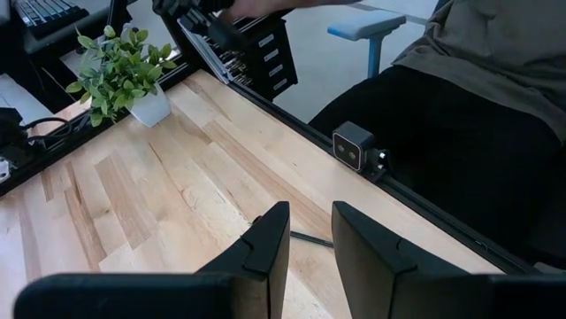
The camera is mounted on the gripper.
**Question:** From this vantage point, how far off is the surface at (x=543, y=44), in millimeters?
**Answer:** Around 495mm.

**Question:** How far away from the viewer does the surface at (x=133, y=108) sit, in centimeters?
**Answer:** Around 47cm.

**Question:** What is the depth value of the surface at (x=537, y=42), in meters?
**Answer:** Around 0.50m.

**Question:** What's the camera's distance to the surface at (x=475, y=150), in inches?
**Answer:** Around 20in.

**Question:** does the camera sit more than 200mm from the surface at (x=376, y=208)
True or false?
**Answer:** True.

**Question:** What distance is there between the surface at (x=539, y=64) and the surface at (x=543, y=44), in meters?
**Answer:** Around 0.04m.

